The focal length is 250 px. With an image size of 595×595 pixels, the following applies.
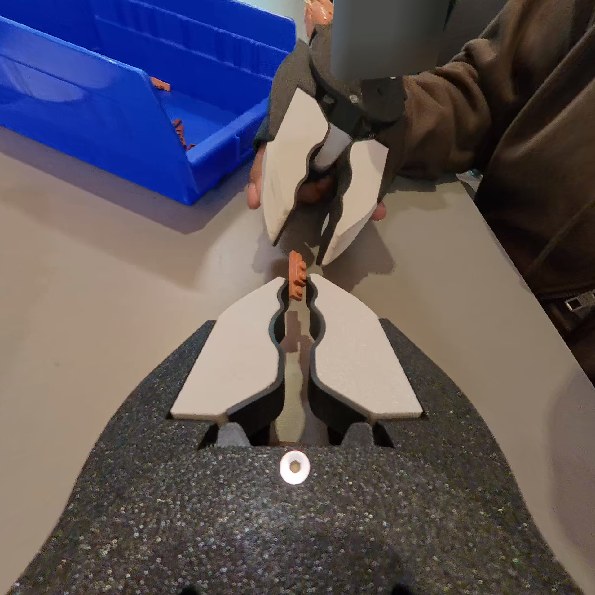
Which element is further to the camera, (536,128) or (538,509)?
(536,128)

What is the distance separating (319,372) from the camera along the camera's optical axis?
7.4cm

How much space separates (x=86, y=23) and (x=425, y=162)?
42.6cm

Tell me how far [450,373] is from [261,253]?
0.575 ft

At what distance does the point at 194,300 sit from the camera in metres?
0.185

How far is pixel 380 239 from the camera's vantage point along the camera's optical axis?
0.250m

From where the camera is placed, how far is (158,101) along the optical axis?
0.482ft

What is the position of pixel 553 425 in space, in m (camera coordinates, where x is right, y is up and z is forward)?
(0.177, -0.088, 0.172)

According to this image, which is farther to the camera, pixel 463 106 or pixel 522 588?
pixel 463 106

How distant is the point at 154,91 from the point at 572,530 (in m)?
0.344

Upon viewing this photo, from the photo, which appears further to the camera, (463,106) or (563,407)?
(463,106)

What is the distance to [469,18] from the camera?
0.631 metres

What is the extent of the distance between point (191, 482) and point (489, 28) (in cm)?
46.9

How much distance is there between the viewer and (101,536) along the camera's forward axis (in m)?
0.041

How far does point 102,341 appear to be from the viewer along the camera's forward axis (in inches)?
6.29

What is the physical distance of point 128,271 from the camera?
0.621 ft

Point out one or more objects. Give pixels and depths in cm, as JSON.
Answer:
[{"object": "grey table", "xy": [96, 289], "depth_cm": 17.8}]

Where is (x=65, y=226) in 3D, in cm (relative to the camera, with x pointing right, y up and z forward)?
(-18.9, 5.8, 20.3)
